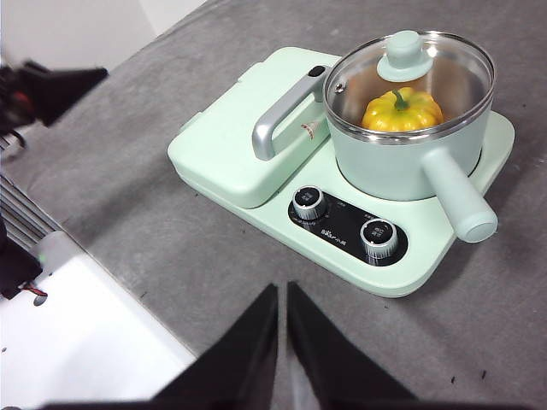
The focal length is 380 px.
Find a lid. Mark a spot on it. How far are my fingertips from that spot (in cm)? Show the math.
Where the fingertips would meet: at (283, 296), depth ≈ 12.3 cm
Lid: at (441, 64), depth ≈ 37.9 cm
Ahead = object depth - fingertip depth = 37.9 - 12.3 = 25.6 cm
Right of the fingertips ≈ 15.7 cm
Down from the fingertips ≈ -16.6 cm
Straight-line distance = sqrt(ahead^2 + right^2 + down^2) = sqrt(25.6^2 + 15.7^2 + (-16.6)^2) = 34.3 cm
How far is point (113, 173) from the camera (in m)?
0.63
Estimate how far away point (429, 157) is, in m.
0.34
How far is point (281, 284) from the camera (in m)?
0.43
